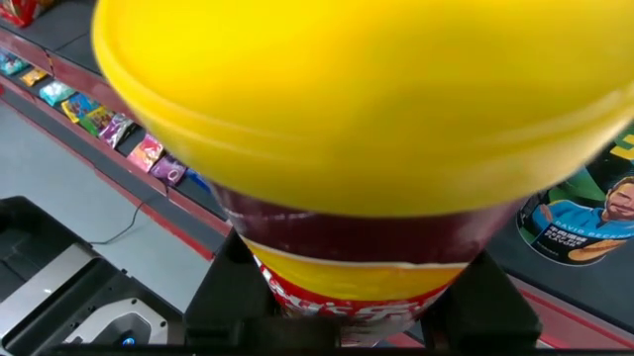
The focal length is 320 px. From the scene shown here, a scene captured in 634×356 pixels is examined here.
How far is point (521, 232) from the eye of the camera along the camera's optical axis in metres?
0.259

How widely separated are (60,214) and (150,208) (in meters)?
0.408

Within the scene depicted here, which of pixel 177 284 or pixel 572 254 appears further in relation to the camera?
pixel 177 284

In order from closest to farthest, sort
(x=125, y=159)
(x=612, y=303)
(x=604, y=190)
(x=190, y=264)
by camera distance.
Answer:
(x=604, y=190), (x=612, y=303), (x=125, y=159), (x=190, y=264)

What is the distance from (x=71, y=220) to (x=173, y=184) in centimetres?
81.0

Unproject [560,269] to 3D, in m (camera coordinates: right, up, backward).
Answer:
(0.179, -0.064, -0.243)

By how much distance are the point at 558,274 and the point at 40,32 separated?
35.62 inches

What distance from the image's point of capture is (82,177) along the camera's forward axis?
1.482m

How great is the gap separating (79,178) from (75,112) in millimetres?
539

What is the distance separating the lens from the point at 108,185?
144.3 centimetres

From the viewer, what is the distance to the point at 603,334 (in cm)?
22.5

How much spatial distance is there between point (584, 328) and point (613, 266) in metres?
0.051

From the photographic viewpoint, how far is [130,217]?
4.416 ft

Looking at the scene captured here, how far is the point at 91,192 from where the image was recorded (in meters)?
1.435

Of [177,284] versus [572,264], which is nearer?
[572,264]

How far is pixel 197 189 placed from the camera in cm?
86.9

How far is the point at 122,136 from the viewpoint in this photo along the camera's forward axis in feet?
3.296

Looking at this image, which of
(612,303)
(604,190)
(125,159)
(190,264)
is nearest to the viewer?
(604,190)

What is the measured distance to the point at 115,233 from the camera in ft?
4.313

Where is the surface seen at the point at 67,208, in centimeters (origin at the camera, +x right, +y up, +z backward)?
(-105.9, -11.1, -140.4)

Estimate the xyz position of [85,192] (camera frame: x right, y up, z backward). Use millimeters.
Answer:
(-1008, -45, -1438)

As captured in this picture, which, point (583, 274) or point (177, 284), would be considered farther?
point (177, 284)

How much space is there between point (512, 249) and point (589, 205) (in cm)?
7.6
